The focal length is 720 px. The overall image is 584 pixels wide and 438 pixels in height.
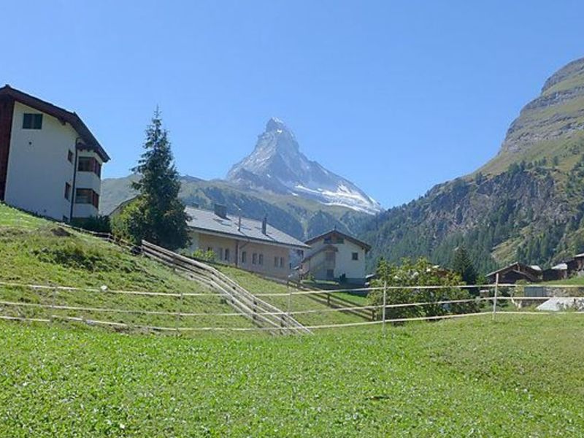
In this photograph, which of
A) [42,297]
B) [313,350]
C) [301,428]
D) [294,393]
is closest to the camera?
[301,428]

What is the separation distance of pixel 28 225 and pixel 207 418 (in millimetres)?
26789

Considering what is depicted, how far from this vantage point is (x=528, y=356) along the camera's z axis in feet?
59.5

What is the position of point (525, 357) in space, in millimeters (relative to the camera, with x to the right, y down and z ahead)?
(5847, 3459, 18092)

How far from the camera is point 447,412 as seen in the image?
45.5ft

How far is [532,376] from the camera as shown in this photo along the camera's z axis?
663 inches

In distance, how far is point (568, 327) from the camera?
21786mm

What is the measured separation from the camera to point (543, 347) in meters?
18.8

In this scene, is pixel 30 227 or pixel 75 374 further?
pixel 30 227

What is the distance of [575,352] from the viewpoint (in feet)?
59.9

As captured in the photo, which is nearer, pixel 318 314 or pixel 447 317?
pixel 447 317

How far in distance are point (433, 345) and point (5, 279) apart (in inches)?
622

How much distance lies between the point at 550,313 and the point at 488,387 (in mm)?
10985

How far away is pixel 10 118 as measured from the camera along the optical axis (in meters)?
50.6

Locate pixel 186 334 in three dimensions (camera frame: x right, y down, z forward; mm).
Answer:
(-3390, 3717, 23076)

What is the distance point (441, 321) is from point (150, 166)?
1251 inches

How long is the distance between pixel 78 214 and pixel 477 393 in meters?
46.2

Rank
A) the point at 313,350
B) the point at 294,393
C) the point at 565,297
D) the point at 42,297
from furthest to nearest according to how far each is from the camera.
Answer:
the point at 565,297 → the point at 42,297 → the point at 313,350 → the point at 294,393

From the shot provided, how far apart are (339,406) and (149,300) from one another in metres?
16.6

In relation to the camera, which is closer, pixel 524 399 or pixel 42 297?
pixel 524 399

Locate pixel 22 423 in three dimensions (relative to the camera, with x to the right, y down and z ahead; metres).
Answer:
(-4.27, 3.24, 11.37)

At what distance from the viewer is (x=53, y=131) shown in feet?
172

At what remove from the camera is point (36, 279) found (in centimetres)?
2723
